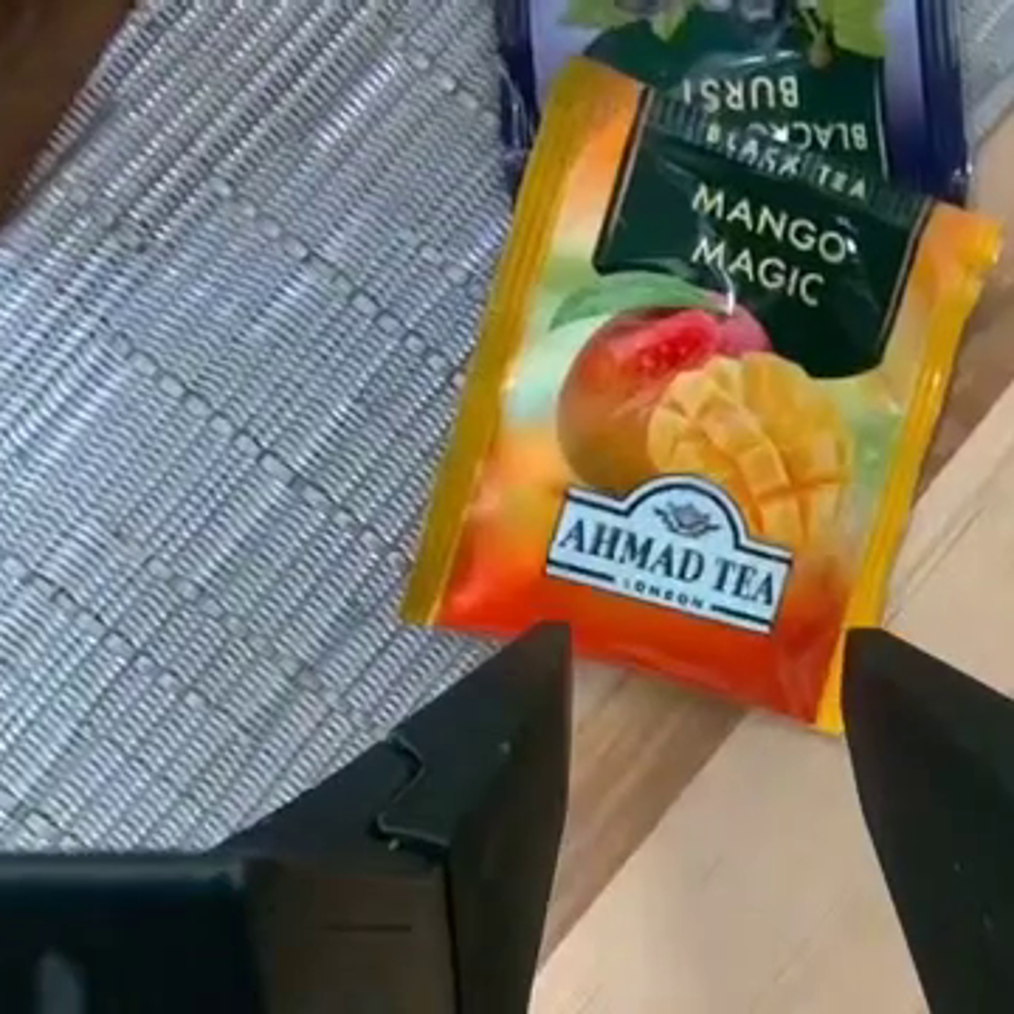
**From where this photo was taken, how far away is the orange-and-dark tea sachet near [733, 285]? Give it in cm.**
12 cm

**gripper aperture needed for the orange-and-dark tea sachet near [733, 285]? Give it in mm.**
63 mm

